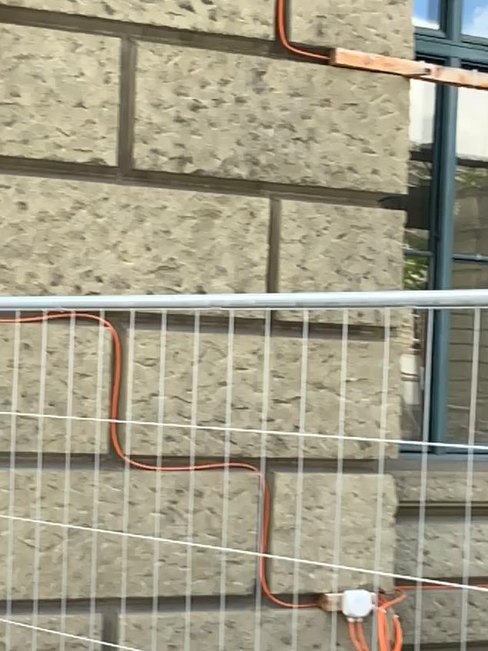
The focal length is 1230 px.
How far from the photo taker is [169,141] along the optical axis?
14.5ft

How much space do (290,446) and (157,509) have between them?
556 millimetres

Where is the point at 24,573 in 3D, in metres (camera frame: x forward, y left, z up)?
(4.17, 0.75, -0.85)

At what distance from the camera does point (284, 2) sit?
4.60 metres

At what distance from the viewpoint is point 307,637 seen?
14.9 ft

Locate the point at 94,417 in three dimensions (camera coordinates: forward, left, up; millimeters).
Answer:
(4285, 525, -324)

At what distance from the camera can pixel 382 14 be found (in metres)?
4.78

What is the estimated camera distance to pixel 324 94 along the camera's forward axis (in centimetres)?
464

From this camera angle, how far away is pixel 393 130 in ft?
15.6

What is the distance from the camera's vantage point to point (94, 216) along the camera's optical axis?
433cm

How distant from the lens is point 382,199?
473 cm

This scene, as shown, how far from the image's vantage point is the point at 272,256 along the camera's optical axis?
4542 millimetres

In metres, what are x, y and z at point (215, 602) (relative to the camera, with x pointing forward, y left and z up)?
(4.41, 0.10, -1.00)
